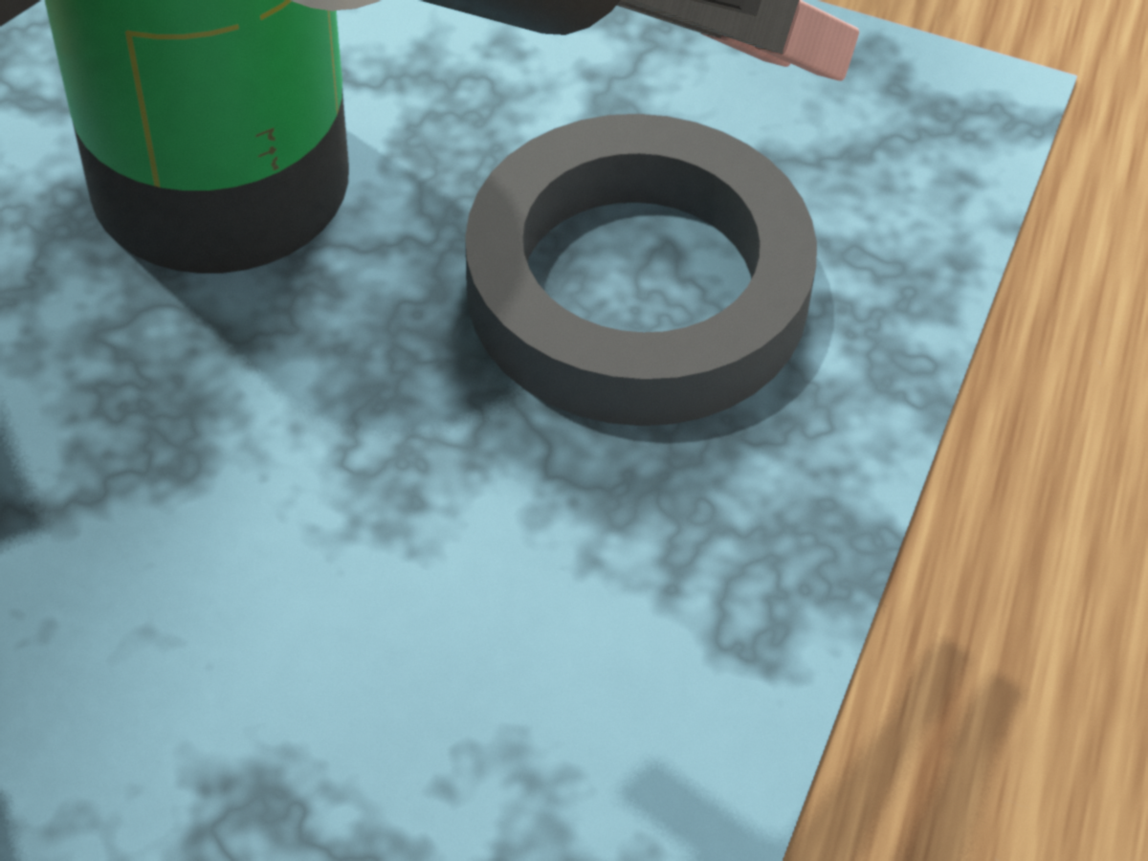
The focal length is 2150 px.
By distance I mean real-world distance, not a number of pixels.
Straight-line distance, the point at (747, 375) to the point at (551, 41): 0.173 m.
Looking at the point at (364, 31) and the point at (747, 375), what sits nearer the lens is the point at (747, 375).
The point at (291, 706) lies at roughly 0.610 m from the camera.
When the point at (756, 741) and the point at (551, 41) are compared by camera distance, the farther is the point at (551, 41).
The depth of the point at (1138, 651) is 0.631 m.
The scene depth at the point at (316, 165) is 0.691 m.
